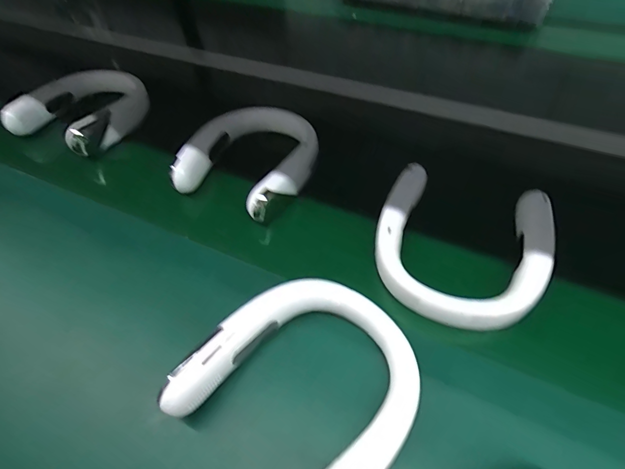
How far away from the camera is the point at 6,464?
885 millimetres

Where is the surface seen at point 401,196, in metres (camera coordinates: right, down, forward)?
(0.114, -0.048, 0.478)

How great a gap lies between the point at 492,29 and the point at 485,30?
0.058 ft

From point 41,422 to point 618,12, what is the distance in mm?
1838

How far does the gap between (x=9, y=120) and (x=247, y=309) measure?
59.0cm

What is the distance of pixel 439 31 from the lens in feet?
3.14

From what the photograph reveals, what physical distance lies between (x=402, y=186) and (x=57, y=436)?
956 millimetres

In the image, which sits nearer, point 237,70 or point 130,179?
point 130,179

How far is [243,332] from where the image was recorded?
1.194 ft

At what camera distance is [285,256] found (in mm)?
1092

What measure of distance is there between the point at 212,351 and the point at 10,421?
2.865 ft

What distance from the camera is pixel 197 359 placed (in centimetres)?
33.9

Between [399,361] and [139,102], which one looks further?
[139,102]

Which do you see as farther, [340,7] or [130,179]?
[340,7]

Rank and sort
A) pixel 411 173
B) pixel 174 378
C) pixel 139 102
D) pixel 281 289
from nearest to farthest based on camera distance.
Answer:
pixel 174 378 < pixel 281 289 < pixel 411 173 < pixel 139 102

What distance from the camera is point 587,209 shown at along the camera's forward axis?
0.70 meters

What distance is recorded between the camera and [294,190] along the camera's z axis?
532 millimetres

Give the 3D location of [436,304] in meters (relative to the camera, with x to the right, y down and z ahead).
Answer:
(0.127, 0.072, 0.385)

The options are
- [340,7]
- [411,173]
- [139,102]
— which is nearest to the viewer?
[411,173]

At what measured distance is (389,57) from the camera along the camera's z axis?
1025mm

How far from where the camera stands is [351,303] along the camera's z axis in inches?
15.49

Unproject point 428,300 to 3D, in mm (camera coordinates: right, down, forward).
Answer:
(120, 68, 388)

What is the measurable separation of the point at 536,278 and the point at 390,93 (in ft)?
2.54
